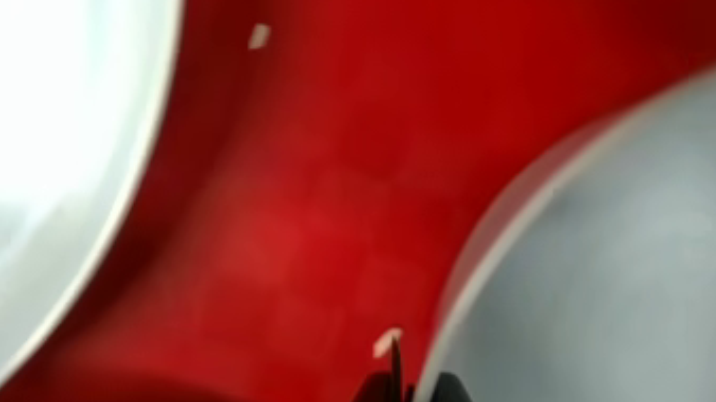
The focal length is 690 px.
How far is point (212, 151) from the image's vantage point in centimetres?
12.2

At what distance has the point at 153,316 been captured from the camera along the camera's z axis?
12.9cm

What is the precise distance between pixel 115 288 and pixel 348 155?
0.05 m

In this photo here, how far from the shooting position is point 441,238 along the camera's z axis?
0.13m

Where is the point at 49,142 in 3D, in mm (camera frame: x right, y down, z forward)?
(-51, -10, 119)

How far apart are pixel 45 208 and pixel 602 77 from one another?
0.10 metres

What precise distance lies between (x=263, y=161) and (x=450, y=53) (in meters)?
0.04

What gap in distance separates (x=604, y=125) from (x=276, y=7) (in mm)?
62

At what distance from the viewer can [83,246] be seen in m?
0.12

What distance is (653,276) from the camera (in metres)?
0.12

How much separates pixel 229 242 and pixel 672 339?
0.09 metres

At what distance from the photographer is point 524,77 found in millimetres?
121

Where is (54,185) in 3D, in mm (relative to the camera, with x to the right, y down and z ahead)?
(-51, -3, 119)

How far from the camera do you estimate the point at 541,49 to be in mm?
120

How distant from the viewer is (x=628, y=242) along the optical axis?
0.12 m

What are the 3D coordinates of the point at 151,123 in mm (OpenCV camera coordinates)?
(-33, -13, 114)

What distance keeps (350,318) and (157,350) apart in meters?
0.04

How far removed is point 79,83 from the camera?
116 millimetres
